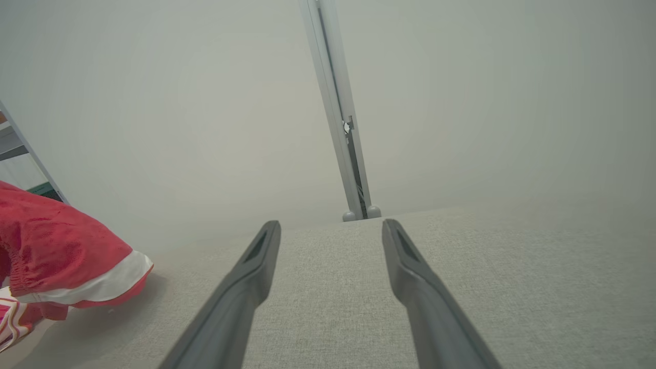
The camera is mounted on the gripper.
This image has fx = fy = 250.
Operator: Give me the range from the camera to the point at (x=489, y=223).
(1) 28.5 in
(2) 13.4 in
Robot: 2
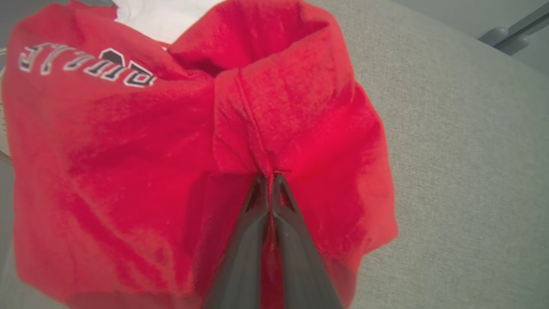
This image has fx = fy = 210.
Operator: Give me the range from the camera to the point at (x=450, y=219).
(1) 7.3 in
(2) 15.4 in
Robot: 1
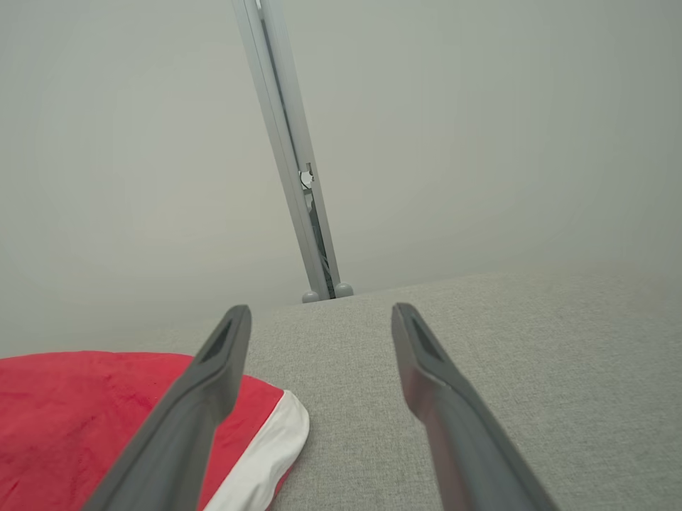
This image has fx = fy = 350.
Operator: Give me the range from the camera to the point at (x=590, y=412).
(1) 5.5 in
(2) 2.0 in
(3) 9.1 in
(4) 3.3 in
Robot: 3
